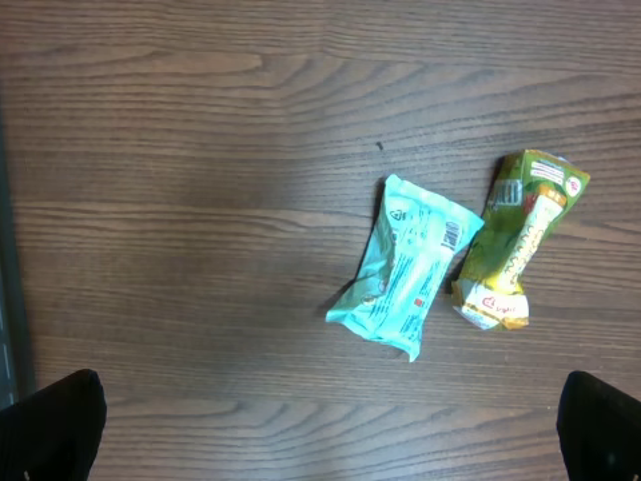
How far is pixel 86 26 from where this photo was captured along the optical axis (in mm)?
341

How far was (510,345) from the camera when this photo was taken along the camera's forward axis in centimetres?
36.3

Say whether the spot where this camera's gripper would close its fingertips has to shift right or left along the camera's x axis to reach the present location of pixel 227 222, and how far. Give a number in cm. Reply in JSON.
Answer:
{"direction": "left", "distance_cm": 7.5}

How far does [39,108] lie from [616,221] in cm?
47.9

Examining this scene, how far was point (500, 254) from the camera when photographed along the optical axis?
313 millimetres

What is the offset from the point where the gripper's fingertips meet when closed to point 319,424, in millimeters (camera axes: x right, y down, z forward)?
(-1, 121, 271)

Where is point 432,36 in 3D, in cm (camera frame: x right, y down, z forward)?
(8.9, -16.3, 34.4)

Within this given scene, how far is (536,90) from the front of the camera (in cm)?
34.8

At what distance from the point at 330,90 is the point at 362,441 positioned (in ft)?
0.962

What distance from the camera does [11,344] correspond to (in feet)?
1.112

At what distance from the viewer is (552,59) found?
34.6 centimetres

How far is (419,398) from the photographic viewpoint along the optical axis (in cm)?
36.5

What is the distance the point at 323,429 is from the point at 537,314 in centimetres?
20.5

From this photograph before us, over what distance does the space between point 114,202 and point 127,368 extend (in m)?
0.138

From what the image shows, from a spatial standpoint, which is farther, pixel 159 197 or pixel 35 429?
pixel 159 197

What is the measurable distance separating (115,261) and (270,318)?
0.135 metres

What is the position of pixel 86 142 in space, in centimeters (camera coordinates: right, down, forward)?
(-18.8, -7.9, 34.8)

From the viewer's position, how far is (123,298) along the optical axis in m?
0.357

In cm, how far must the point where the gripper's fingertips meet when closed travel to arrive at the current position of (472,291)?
24.5

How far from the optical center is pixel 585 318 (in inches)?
14.23

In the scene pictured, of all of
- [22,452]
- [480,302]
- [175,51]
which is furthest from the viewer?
[175,51]

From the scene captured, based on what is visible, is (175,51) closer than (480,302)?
No

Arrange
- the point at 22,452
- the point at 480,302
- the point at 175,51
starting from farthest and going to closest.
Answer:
1. the point at 175,51
2. the point at 480,302
3. the point at 22,452

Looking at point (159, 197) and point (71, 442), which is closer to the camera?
point (71, 442)

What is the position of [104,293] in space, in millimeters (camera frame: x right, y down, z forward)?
(-177, 43, 356)

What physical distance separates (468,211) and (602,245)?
0.420 ft

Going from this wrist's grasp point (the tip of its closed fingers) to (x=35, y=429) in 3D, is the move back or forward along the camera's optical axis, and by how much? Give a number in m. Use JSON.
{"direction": "back", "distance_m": 0.020}
